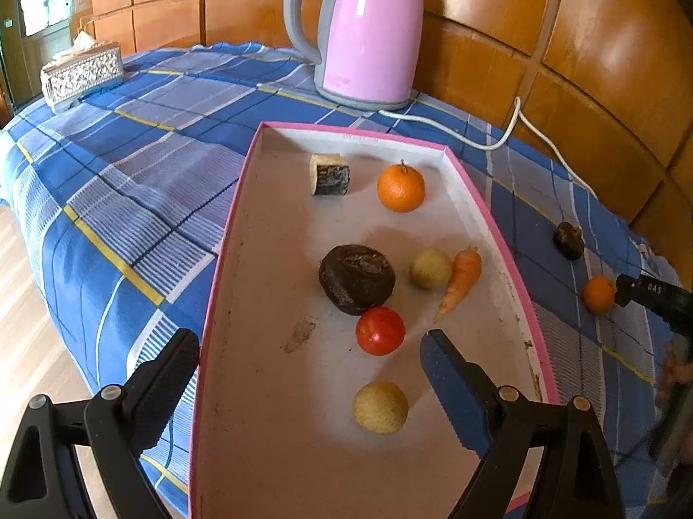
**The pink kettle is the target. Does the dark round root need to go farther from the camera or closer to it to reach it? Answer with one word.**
farther

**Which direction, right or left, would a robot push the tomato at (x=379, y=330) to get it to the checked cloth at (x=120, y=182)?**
left

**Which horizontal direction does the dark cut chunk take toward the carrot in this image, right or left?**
right

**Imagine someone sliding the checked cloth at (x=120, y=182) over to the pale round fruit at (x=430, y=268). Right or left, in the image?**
right

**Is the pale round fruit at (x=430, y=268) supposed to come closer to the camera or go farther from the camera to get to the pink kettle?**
farther

